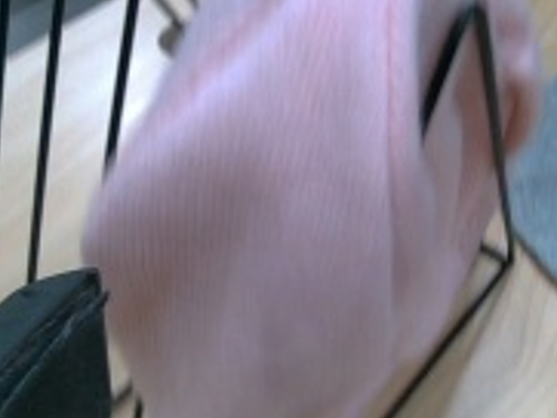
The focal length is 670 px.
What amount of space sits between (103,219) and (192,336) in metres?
0.035

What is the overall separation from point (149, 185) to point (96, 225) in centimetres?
1.6

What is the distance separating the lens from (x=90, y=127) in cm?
40.3

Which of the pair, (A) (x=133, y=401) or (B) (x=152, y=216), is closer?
(B) (x=152, y=216)

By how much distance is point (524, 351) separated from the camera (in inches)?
11.08

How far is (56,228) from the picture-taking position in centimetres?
34.8

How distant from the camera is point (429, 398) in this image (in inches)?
10.60

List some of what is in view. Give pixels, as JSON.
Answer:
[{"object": "pink cloth", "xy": [293, 201]}]

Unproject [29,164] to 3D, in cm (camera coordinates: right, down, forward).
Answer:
(-13.9, -2.4, 38.2)

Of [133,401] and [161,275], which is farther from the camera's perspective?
[133,401]

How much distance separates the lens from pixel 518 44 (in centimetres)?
18.8

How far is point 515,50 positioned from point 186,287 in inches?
4.48

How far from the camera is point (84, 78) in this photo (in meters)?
0.436

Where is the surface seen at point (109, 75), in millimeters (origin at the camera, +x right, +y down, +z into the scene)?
(-108, -85, 439)

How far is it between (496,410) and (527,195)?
0.121 meters

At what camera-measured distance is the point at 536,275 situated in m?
0.309

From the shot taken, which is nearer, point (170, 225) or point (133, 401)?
point (170, 225)

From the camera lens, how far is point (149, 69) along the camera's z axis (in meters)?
0.441
